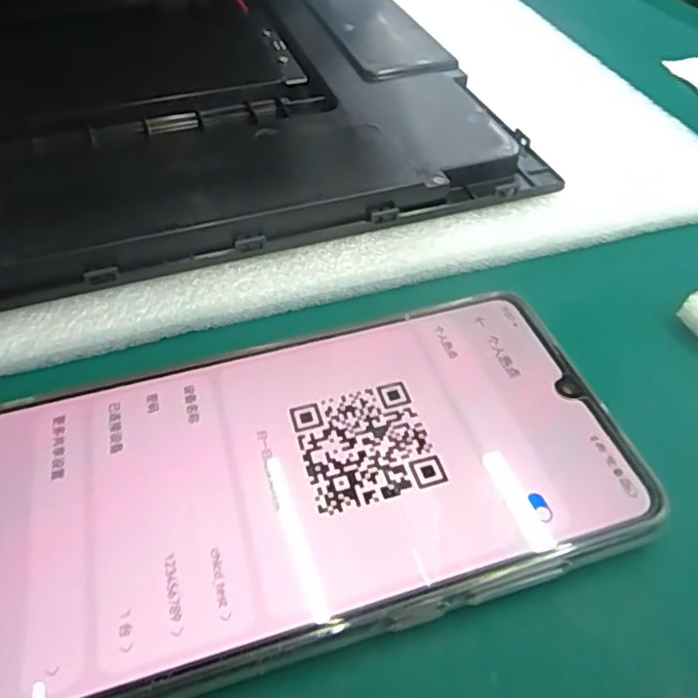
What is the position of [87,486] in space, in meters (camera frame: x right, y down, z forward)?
(-0.055, 0.029, 0.132)

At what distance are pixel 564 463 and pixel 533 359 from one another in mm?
28

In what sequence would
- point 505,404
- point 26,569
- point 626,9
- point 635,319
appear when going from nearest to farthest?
1. point 26,569
2. point 505,404
3. point 635,319
4. point 626,9

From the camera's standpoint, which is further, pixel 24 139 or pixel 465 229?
pixel 24 139

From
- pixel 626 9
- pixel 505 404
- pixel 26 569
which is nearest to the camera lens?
pixel 26 569

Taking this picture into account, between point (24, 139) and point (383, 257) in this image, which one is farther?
point (24, 139)

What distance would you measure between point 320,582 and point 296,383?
48 mm

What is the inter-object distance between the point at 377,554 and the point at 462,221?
11.0 cm

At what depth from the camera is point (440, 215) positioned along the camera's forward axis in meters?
0.190

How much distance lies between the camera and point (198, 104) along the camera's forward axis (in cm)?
22.1

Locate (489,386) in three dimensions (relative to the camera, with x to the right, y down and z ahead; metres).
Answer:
(0.034, 0.009, 0.149)

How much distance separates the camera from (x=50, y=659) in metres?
0.110

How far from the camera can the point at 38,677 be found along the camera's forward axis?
108mm

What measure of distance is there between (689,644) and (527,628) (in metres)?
0.031

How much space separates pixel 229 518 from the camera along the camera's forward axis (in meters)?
0.127

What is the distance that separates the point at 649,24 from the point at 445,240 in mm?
237

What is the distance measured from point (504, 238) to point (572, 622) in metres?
0.110

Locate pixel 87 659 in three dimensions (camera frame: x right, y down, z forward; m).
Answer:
(-0.046, 0.054, 0.110)

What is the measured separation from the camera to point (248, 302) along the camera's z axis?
171mm

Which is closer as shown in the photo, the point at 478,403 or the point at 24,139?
the point at 478,403

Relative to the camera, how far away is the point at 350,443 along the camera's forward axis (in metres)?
0.138

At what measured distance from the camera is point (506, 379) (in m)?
0.149

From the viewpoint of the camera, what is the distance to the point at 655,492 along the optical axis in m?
0.128
